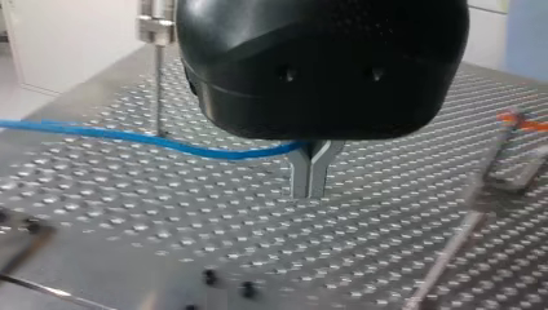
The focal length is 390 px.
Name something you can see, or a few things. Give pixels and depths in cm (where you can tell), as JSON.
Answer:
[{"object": "post", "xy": [157, 71], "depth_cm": 37.9}, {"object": "blue cable", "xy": [129, 136]}]

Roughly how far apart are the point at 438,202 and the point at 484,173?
0.627 feet

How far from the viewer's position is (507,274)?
13.62 inches

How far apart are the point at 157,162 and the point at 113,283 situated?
0.471 feet

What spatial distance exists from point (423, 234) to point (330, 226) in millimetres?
90

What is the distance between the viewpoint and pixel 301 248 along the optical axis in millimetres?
332

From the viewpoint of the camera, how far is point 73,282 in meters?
0.270

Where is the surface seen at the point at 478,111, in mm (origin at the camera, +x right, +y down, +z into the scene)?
(313, -87, 615)

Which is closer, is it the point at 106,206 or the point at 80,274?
the point at 80,274

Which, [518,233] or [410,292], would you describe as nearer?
[410,292]

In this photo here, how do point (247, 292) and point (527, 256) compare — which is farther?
point (527, 256)

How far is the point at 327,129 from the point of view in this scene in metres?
0.091

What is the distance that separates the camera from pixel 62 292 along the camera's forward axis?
26.3 centimetres

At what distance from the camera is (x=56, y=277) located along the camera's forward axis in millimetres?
271

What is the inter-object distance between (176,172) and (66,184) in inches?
3.70

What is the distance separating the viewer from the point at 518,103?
0.670 m

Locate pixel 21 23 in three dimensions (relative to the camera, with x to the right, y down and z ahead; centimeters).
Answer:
(-99.8, -55.7, 152.2)

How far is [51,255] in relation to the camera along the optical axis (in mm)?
284
